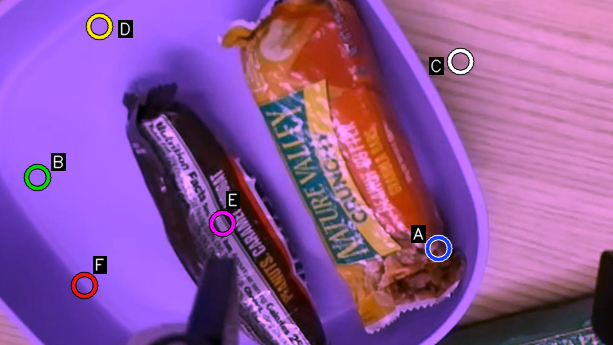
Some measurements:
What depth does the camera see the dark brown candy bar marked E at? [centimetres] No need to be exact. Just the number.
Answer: 24
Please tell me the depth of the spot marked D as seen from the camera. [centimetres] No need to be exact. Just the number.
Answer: 24
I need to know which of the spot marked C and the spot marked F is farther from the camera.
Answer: spot marked F
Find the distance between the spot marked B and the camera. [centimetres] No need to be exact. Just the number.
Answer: 27
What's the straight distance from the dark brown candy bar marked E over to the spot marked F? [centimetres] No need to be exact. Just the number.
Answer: 9
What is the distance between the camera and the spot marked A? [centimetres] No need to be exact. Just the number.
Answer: 23
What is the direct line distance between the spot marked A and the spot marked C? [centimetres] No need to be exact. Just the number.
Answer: 7
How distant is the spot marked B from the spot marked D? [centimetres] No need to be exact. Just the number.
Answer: 7
